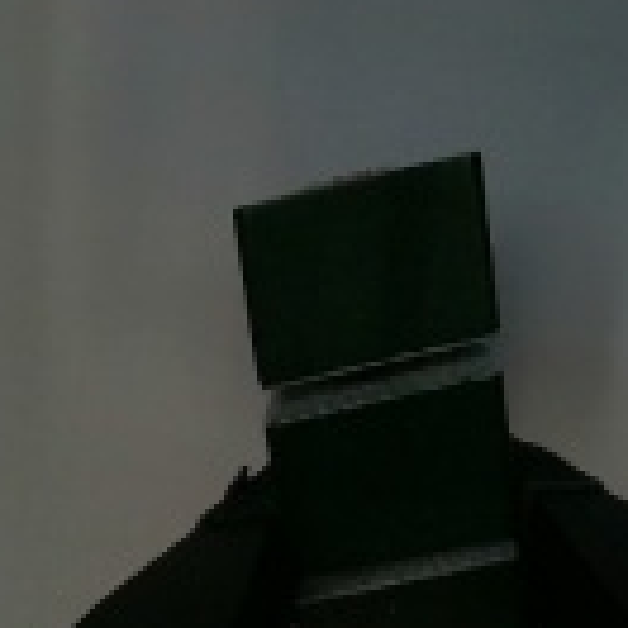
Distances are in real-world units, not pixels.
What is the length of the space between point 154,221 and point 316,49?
5.0 cm

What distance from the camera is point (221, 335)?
18.7 cm

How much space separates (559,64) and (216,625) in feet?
0.417

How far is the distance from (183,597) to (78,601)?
0.417ft

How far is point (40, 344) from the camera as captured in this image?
198 mm

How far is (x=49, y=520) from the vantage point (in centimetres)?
20.3

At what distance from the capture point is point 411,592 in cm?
10.7

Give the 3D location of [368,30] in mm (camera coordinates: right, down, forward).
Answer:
(13, -49, 177)

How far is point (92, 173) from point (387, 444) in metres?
0.114

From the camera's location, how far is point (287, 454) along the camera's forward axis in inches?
4.23

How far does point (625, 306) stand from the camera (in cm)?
16.8

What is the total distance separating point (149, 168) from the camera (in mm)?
187

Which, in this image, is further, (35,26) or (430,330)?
(35,26)

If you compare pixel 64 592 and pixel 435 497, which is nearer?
pixel 435 497

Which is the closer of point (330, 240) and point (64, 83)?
point (330, 240)

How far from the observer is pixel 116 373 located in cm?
19.4

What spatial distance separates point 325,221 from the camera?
0.343ft

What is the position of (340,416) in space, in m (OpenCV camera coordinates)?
(0.004, 0.011, 0.106)

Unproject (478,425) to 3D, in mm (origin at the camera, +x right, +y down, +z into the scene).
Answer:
(23, 12, 104)

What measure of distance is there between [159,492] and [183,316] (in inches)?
1.41

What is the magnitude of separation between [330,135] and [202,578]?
4.11 inches
